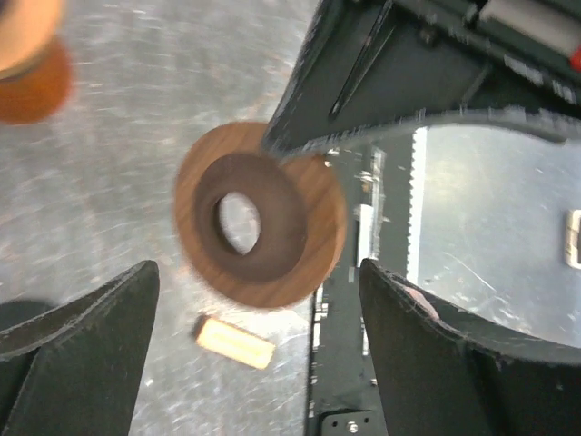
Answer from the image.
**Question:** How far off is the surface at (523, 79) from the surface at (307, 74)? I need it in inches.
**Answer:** 3.0

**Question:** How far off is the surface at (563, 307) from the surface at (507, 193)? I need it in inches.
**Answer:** 7.5

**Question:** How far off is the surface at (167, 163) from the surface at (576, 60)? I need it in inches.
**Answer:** 12.2

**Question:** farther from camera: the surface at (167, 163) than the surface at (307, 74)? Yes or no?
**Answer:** yes

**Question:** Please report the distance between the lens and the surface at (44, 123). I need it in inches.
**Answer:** 12.4

